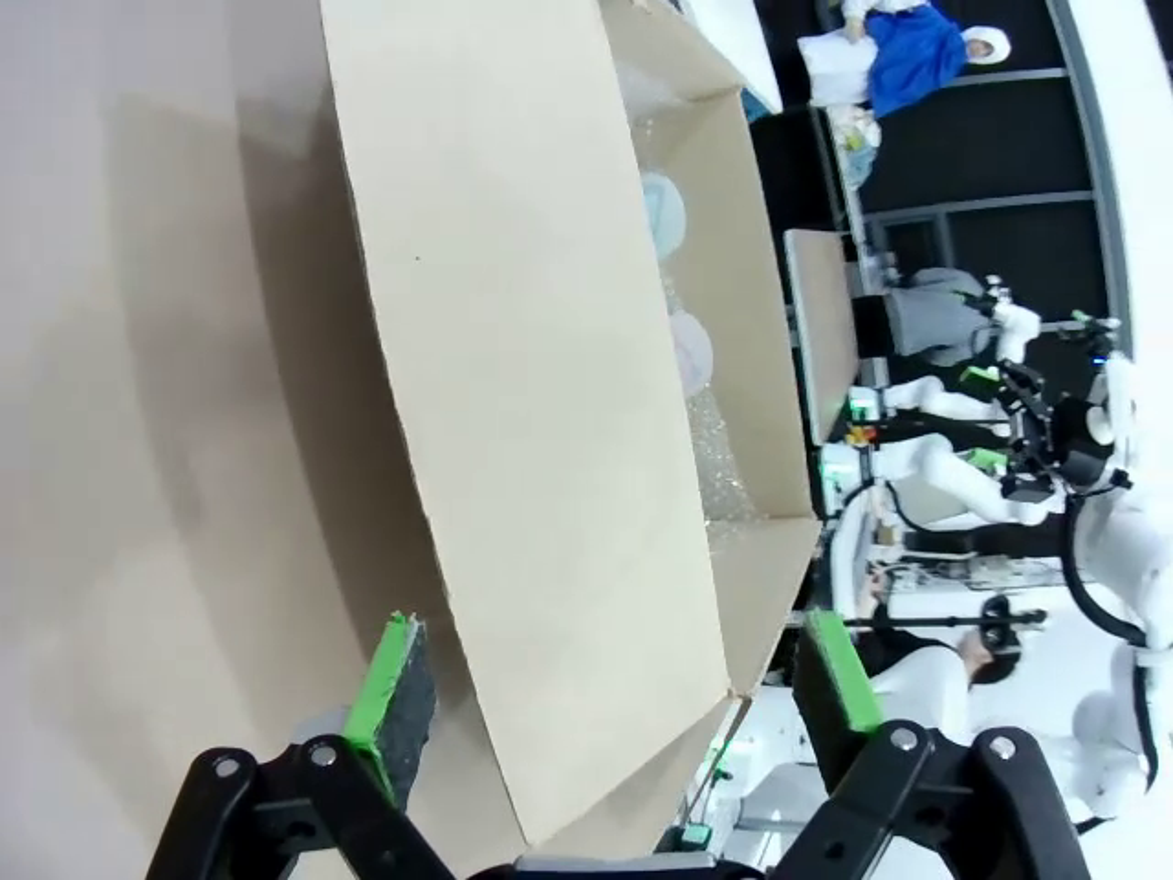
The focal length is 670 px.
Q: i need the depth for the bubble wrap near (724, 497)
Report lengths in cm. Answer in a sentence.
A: Looking through the camera, the bubble wrap near (724, 497) is about 54.4 centimeters away.
